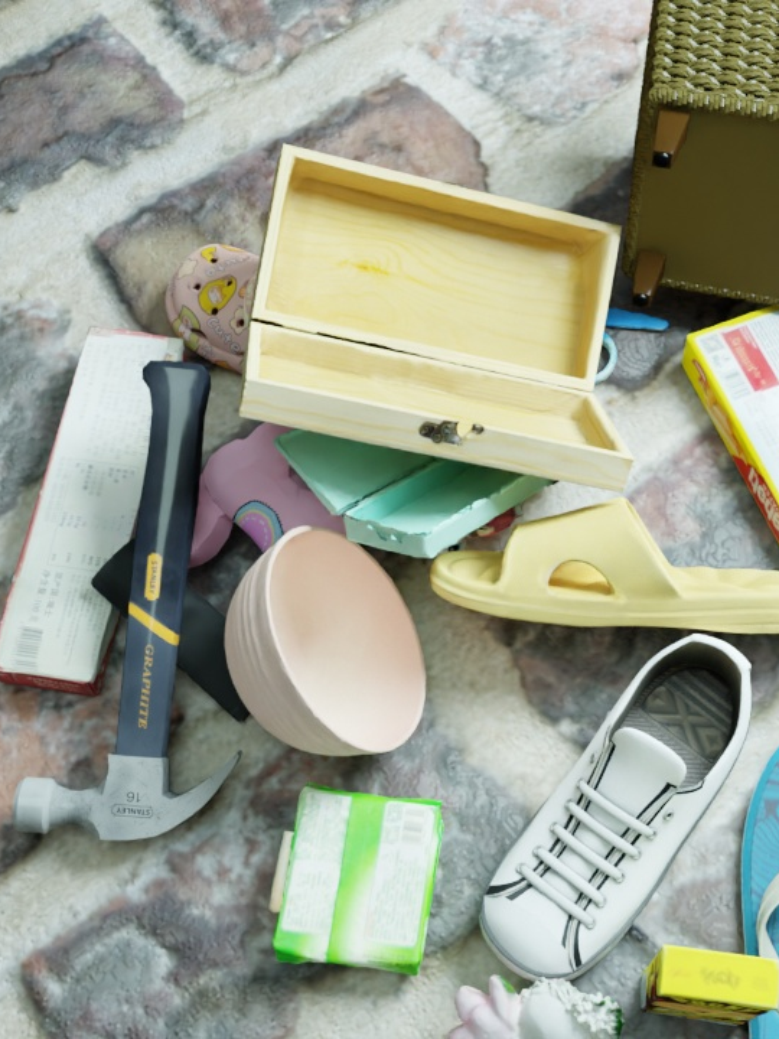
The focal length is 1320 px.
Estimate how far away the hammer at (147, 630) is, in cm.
86.5
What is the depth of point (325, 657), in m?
0.815
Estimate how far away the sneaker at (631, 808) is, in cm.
81.1
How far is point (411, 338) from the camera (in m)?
0.839
